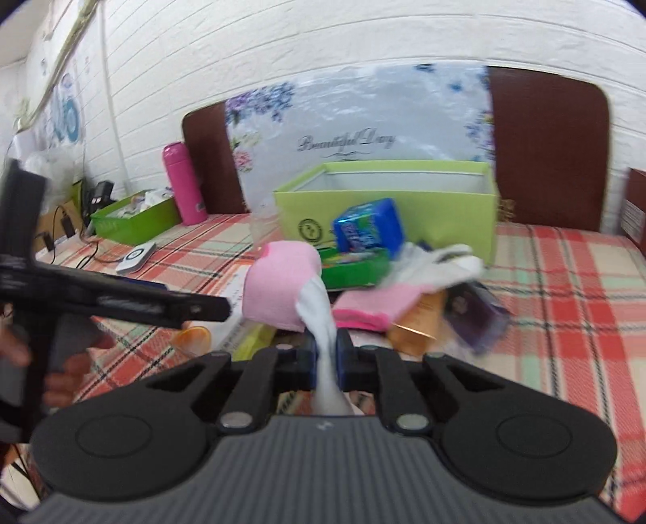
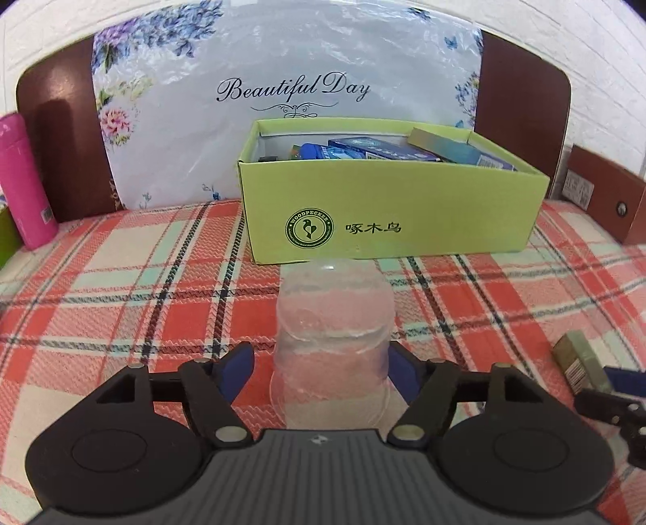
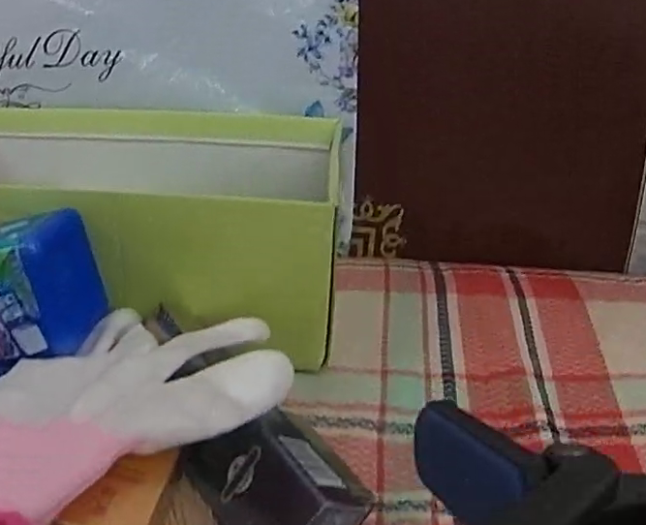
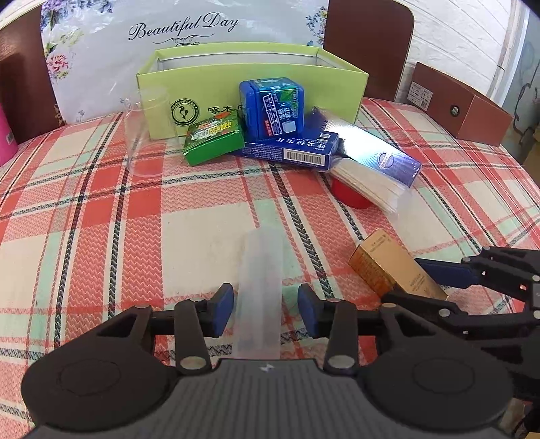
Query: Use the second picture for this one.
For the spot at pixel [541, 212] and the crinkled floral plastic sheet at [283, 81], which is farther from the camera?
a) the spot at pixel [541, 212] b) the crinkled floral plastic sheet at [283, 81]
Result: a
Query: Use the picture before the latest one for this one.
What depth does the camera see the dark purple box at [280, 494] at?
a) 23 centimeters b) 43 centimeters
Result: a
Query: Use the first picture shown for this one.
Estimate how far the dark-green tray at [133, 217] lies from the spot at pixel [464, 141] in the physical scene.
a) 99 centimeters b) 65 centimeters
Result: b
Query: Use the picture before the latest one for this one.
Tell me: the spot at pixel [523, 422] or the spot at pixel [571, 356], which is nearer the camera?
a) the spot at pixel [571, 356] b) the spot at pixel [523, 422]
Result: b
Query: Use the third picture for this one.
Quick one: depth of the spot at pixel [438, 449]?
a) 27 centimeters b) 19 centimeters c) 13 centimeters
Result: c
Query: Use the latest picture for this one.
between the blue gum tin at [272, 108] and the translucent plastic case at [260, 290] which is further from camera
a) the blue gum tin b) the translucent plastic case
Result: a
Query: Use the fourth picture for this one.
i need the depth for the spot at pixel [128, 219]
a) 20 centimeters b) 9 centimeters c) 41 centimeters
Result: a
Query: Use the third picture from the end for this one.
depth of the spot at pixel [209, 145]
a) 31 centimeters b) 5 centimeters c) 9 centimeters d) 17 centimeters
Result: a
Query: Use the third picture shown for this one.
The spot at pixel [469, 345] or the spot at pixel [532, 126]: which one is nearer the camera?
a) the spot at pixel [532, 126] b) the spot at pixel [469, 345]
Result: b
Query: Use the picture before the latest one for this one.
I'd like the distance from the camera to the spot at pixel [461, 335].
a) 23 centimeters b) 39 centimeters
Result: b
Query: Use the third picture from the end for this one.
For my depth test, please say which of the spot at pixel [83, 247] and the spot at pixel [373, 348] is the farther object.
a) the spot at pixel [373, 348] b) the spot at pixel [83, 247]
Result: b
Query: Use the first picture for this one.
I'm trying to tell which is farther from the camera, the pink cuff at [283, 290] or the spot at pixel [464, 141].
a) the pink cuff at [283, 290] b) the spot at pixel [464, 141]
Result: b
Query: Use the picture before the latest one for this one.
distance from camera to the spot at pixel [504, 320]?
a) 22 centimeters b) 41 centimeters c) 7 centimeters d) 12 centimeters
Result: b
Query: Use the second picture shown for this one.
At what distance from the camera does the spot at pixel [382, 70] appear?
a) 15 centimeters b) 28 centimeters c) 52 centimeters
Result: b
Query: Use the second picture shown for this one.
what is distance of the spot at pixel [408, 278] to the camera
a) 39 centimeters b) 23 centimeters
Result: b
